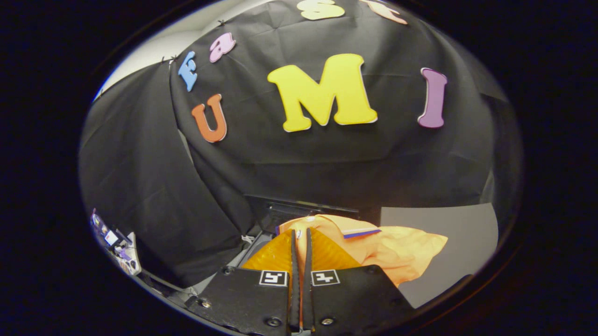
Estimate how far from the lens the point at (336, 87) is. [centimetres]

Around 44.2 cm.

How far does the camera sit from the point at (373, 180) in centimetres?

It's roughly 62.0 cm from the lens.

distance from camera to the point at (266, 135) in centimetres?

That's 66.4 cm.

